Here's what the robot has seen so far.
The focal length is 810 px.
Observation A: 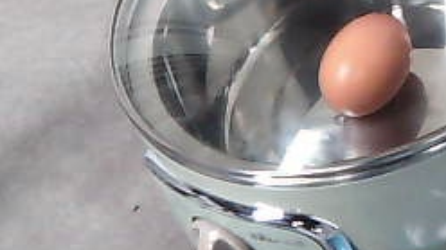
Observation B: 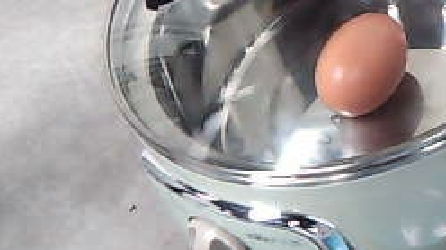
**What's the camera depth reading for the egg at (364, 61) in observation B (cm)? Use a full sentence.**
The egg at (364, 61) in observation B appears at a camera distance of 40.3cm.

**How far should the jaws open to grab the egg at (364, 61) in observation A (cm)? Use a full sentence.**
The estimated width of the egg at (364, 61) in observation A is 5.3cm.

